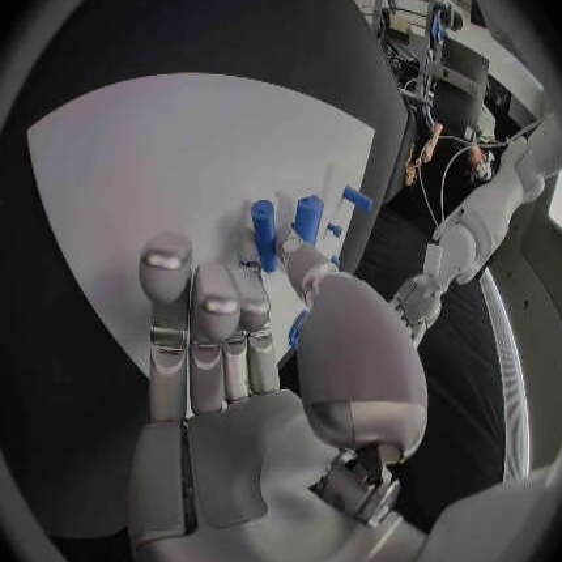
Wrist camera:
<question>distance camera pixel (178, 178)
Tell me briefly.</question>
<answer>0.079 m, roughly.</answer>
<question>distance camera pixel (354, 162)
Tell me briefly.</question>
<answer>0.234 m, roughly.</answer>
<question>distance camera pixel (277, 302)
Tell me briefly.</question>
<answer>0.235 m, roughly.</answer>
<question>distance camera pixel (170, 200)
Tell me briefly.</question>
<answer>0.081 m, roughly.</answer>
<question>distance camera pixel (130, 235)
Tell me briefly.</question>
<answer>0.069 m, roughly.</answer>
